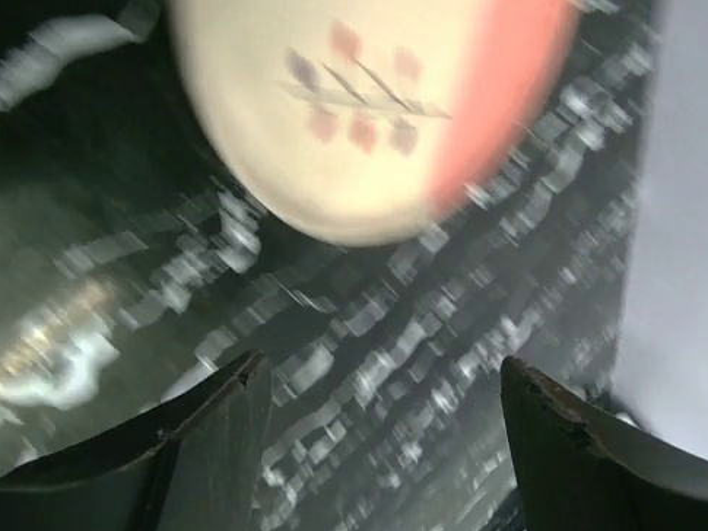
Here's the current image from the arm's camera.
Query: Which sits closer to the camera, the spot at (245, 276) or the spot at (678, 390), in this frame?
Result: Between the spot at (245, 276) and the spot at (678, 390), the one closer to the camera is the spot at (245, 276).
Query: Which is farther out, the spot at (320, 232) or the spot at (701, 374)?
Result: Of the two, the spot at (320, 232) and the spot at (701, 374), the farther is the spot at (701, 374).
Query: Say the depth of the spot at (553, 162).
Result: Judging by eye, the spot at (553, 162) is 388 millimetres from the camera.
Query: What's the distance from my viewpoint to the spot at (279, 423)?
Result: The camera sees the spot at (279, 423) at a depth of 320 millimetres.
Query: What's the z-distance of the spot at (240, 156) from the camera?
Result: The estimated depth of the spot at (240, 156) from the camera is 210 millimetres.
